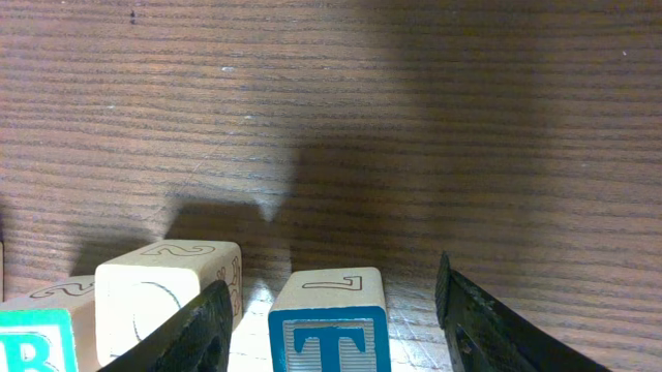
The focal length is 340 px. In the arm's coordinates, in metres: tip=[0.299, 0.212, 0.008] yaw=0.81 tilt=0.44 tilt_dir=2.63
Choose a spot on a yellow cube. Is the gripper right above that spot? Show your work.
Yellow cube: at (155, 295)
Where the gripper would land: (327, 307)
Offset right in the image ≈ -0.044 m
Offset up in the image ≈ 0.005 m
Image right, in the arm's axes = (cos(yaw), sin(yaw)) = (cos(0.81), sin(0.81)) = (0.689, 0.724)
Image up, in the arm's axes = (-sin(yaw), cos(yaw)) = (-0.724, 0.689)
Move = offset right × image right + offset up × image up = -0.044 × (0.689, 0.724) + 0.005 × (-0.724, 0.689) = (-0.034, -0.028) m
New position = tip + move = (0.299, 0.212) + (-0.034, -0.028) = (0.265, 0.184) m
Length of the move = √((-0.034)² + (-0.028)²) = 0.044 m
Lined up (within 0.02 m)? 0.044 ≥ 0.02, so no
